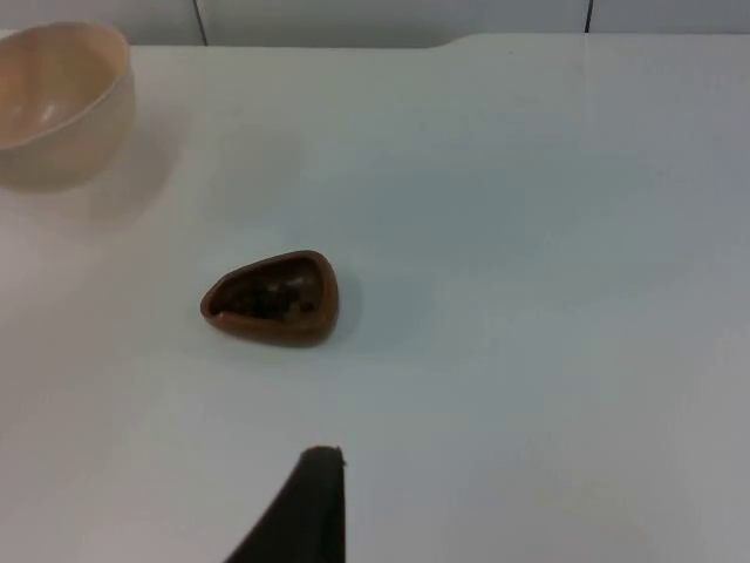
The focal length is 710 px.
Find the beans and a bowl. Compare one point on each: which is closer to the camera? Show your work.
Beans: pixel (272, 299), depth ~ 49.6 cm
Bowl: pixel (58, 101), depth ~ 56.9 cm
Depths: 49.6 < 56.9
Closer: beans
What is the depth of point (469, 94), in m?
0.658
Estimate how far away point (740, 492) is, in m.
0.397
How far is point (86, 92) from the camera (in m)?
0.575
